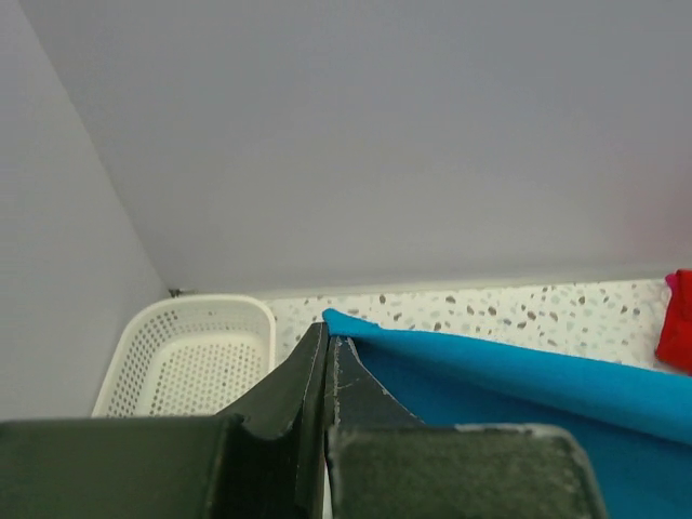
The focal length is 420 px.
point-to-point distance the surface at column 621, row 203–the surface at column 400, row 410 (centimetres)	80
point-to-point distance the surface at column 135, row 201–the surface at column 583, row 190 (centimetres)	73
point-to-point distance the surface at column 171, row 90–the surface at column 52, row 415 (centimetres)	43
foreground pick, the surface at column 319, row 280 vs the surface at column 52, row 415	surface at column 52, row 415
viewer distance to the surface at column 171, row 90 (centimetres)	54
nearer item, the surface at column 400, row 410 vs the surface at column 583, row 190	surface at column 400, row 410
